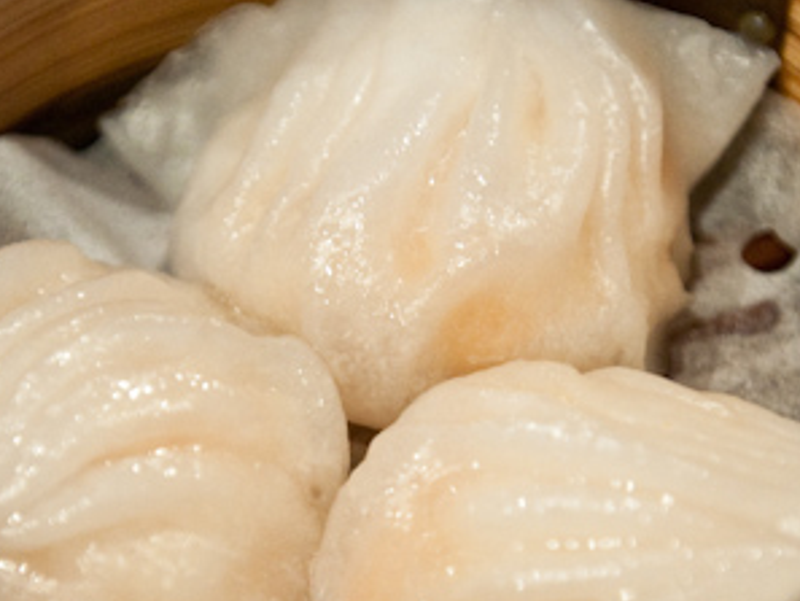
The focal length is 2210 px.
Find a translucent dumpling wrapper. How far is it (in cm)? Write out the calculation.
Location: (443, 163)
Opposite edges: (141, 173), (739, 125)
Size in pixels = sqrt((739 - 141)^2 + (173 - 125)^2) = 600 px
Actual size: about 5.9 cm
Depth = focal length * actual size / size in pixels = 2210 * 5.9 / 600 = 21.7 cm
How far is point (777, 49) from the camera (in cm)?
22.9
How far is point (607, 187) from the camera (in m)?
0.214
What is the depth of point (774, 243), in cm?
23.3
